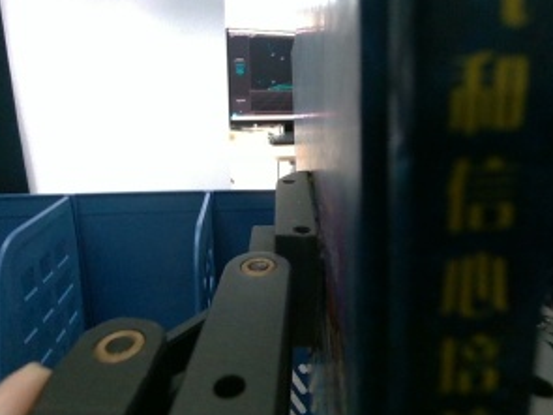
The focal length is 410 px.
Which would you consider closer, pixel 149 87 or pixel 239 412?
pixel 239 412

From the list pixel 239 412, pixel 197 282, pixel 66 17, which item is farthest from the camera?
pixel 66 17

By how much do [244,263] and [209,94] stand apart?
5.072 feet

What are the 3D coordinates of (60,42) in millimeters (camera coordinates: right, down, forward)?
(-662, -509, 1291)

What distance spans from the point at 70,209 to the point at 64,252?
0.026 m

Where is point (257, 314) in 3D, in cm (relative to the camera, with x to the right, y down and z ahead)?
(-0.3, 1.7, 6.6)

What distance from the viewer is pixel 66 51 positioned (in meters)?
1.305

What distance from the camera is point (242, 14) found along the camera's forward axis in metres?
2.250

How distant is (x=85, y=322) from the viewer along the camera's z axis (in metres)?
0.271

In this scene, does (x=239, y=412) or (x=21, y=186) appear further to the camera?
(x=21, y=186)

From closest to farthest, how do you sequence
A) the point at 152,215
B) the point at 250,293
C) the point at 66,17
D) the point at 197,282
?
the point at 250,293, the point at 197,282, the point at 152,215, the point at 66,17

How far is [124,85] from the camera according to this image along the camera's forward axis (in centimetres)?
140.8

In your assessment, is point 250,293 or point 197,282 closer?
point 250,293

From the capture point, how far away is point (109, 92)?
1393 mm

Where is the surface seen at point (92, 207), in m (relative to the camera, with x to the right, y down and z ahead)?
(-0.111, 0.000, 0.254)

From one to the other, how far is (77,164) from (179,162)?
339 millimetres

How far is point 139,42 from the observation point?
1.404m

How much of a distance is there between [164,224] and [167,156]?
4.351ft

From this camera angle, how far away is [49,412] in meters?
0.050

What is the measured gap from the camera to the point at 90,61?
134.5 cm

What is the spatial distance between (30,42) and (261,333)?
1.472m

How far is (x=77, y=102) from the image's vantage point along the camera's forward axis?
135.2cm

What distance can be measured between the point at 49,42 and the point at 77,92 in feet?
0.522
